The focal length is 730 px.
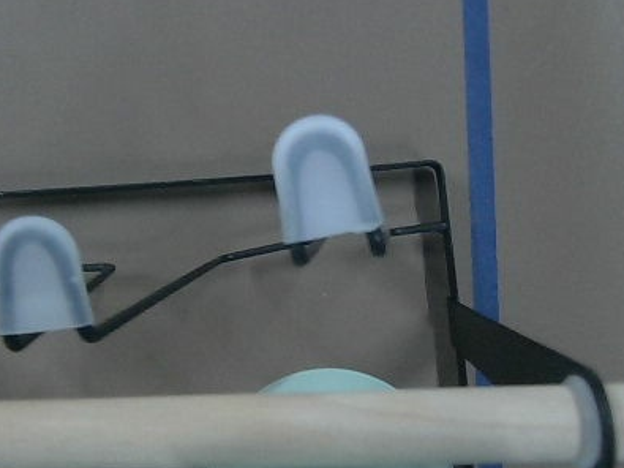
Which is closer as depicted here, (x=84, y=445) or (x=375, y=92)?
(x=84, y=445)

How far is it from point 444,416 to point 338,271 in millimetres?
196

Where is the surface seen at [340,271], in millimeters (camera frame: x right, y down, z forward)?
(13, 18, 351)

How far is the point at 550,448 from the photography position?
0.156m

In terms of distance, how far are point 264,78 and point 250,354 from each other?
13.3 cm

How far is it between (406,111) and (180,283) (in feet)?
0.444

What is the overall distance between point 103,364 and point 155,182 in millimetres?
92

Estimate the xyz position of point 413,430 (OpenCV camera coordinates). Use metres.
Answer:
(0.021, 0.041, 0.154)

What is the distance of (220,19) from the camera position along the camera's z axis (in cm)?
35.5

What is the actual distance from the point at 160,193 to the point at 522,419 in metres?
0.237

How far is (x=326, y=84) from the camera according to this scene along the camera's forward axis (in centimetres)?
35.3

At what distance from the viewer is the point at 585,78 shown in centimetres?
34.9

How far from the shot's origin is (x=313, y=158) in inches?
7.72

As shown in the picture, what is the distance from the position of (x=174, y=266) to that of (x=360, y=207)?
0.179 meters

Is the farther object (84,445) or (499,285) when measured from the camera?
(499,285)

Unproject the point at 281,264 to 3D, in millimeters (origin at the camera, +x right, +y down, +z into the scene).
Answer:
(-15, 15, 352)

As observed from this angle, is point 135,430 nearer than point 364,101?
Yes

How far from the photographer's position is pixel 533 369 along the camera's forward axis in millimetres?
180

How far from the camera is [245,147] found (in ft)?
1.159

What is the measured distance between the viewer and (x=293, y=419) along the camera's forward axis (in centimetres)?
15.5

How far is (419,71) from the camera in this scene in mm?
351
